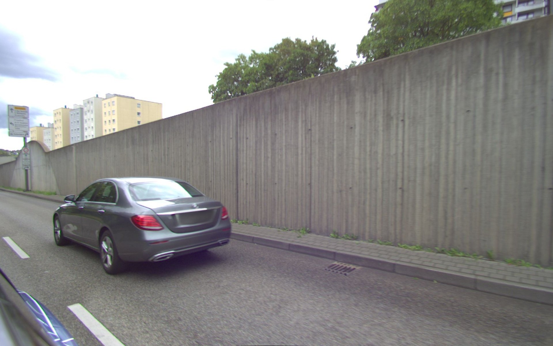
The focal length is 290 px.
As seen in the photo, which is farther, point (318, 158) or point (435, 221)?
point (318, 158)

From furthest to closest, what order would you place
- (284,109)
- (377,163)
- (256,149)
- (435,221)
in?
(256,149) → (284,109) → (377,163) → (435,221)

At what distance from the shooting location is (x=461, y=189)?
440 centimetres

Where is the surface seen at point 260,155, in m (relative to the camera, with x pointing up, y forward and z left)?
(0.38, 7.06, 0.29)

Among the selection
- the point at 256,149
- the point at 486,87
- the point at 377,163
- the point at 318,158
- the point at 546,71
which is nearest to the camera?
the point at 546,71

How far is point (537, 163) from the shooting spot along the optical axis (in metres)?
3.86

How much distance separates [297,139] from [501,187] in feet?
11.9

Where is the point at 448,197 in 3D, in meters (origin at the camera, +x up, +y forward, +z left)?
(-0.39, 4.53, -2.78)

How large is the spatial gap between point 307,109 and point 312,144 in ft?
2.41

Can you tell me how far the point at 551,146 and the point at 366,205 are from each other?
2.66 meters

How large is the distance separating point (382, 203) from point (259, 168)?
3.09m

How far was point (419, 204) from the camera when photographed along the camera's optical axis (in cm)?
482

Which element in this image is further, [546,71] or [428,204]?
[428,204]

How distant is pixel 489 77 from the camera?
4165 millimetres

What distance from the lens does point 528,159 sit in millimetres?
3889

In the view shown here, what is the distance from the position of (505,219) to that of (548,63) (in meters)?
2.10

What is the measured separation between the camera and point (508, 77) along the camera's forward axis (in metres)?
4.01

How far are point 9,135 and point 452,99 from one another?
34929 millimetres

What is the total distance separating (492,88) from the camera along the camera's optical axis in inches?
163

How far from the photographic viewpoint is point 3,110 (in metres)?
26.1

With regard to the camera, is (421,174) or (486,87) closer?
(486,87)

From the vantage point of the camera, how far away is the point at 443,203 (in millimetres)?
4581

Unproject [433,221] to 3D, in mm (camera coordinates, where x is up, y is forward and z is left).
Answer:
(-778, 4664, -2618)
